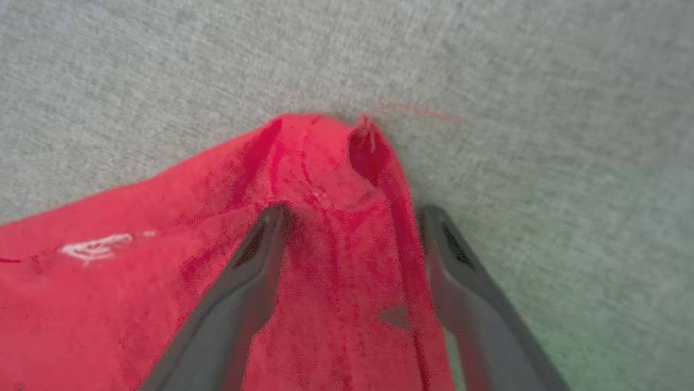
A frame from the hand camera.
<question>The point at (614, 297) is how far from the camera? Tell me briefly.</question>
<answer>8.7 cm from the camera.</answer>
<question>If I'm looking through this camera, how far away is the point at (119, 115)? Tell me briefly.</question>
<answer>Around 9.8 cm.</answer>
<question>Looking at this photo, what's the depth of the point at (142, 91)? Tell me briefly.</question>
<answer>About 9.6 cm from the camera.</answer>
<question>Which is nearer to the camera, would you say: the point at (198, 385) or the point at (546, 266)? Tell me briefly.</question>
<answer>The point at (198, 385).</answer>
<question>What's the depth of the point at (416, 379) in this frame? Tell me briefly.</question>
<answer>Maybe 9.6 cm.</answer>
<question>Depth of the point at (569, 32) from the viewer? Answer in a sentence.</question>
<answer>I'd say 8.1 cm.</answer>
